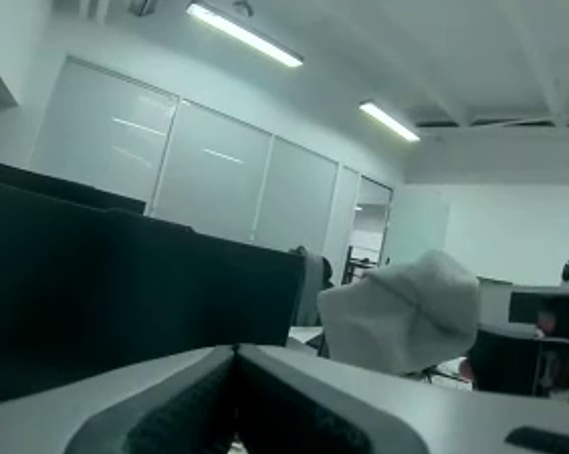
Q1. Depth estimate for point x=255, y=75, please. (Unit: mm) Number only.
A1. 3353

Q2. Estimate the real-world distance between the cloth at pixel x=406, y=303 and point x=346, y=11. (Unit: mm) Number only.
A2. 3271

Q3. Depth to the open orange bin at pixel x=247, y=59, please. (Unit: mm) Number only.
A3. No open orange bin in this image

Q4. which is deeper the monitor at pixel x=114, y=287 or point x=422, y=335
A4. monitor at pixel x=114, y=287

